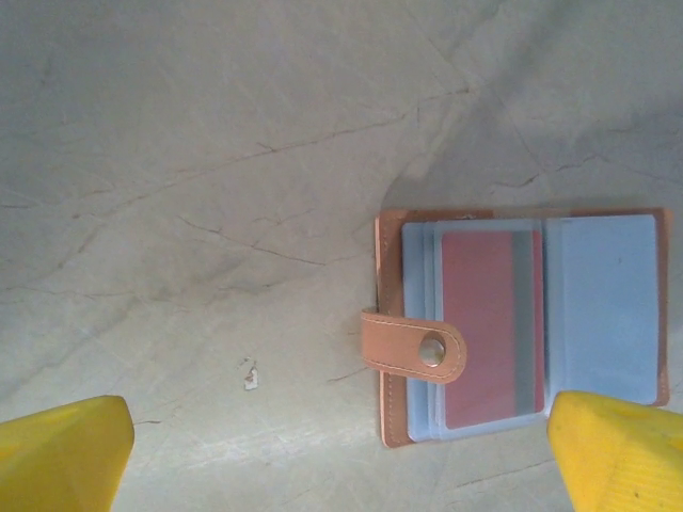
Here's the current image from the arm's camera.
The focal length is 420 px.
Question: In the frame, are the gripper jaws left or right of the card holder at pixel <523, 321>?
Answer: left

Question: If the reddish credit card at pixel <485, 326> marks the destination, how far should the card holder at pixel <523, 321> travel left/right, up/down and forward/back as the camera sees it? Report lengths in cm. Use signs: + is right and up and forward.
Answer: [-2.0, -0.1, -0.6]

